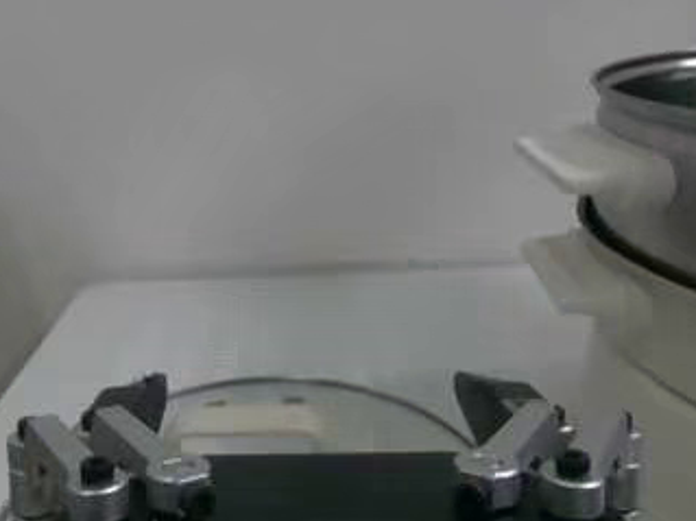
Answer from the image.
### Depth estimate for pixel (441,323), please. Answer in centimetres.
60.7 centimetres

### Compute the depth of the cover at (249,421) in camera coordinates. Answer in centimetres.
36.1 centimetres

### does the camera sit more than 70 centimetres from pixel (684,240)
no

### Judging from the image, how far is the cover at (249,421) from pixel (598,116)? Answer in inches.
9.0 inches

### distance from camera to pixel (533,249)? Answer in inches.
15.9 inches

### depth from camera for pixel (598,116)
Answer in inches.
14.2 inches

